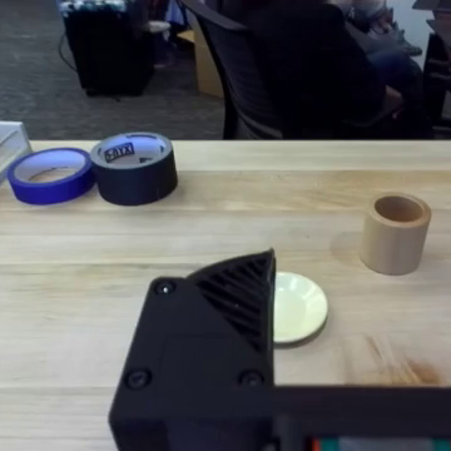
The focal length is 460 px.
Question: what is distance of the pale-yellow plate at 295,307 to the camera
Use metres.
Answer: 0.391

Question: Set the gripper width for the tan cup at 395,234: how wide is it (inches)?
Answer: 2.2

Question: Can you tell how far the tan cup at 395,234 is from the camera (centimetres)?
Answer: 40.3

